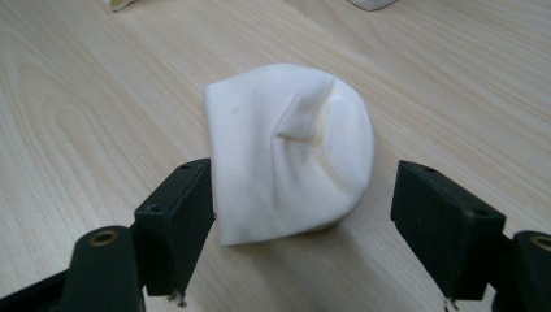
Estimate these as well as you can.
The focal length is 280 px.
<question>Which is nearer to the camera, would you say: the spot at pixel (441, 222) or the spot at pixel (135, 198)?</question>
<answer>spot at pixel (441, 222)</answer>
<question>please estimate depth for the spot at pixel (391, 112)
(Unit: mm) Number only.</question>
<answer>161</answer>
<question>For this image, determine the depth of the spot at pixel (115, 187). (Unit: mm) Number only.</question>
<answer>138</answer>
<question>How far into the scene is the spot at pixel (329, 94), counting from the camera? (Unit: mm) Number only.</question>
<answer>139</answer>
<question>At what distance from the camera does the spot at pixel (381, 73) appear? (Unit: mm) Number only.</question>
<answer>175</answer>
